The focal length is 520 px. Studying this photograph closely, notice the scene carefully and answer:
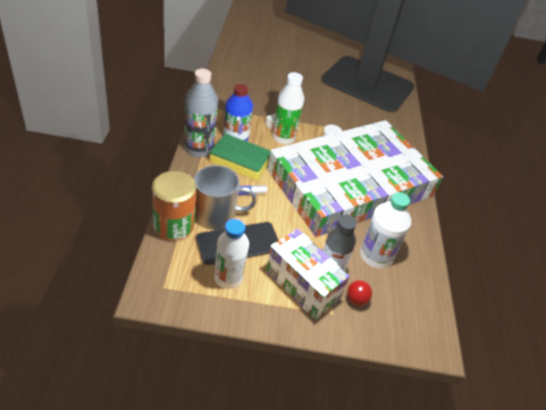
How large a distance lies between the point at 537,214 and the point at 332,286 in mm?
2006

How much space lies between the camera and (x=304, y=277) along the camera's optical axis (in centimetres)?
84.7

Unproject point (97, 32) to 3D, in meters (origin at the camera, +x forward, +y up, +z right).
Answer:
(2.078, 0.698, -0.713)

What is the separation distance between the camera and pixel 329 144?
3.617ft

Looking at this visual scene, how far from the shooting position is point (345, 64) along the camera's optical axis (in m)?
1.432

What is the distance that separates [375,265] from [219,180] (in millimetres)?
329

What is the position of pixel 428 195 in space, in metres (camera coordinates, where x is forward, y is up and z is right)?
(1.112, 0.019, 0.328)

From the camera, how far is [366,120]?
4.200ft

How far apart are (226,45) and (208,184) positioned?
0.594 meters

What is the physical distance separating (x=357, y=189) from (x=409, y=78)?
57.0cm

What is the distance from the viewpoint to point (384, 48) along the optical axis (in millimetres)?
1276

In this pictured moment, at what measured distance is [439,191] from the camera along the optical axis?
2.502 metres

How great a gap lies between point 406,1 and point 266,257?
0.702 meters

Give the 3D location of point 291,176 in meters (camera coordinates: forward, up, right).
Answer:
(1.021, 0.055, 0.035)

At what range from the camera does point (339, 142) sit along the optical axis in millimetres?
1112

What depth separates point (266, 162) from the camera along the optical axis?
43.16 inches

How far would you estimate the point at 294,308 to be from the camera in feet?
2.922

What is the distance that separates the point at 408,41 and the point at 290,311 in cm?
75.1
